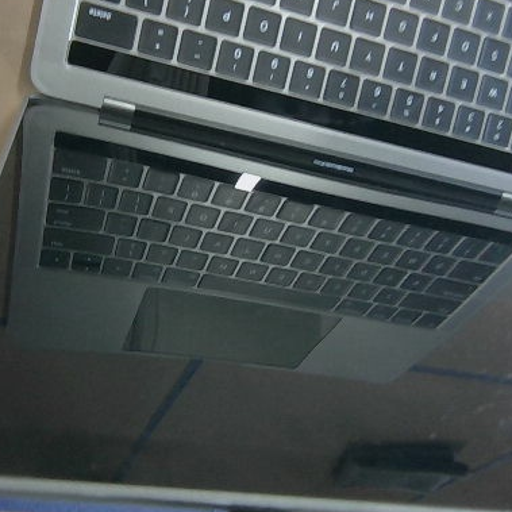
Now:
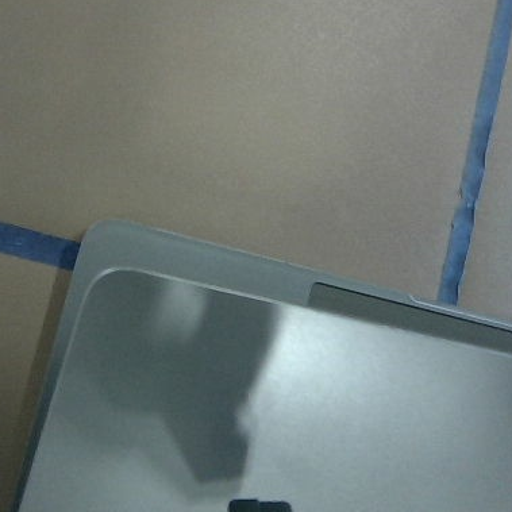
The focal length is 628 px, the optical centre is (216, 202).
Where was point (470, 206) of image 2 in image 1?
out of view
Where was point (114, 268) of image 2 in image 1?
out of view
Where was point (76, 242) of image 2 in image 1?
out of view
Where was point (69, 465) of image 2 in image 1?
out of view
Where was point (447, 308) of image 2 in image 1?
out of view
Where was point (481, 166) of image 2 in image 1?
out of view
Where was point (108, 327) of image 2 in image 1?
out of view
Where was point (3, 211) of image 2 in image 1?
out of view
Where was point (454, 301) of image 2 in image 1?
out of view
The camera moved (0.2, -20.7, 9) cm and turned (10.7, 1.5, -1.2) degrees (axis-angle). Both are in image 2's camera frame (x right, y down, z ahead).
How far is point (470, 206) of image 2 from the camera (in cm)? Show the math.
In image 1: out of view, so can't triangulate
Depth by eye: about 26.1 cm
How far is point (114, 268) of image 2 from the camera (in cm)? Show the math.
In image 1: out of view, so can't triangulate
Depth by eye: about 21.2 cm
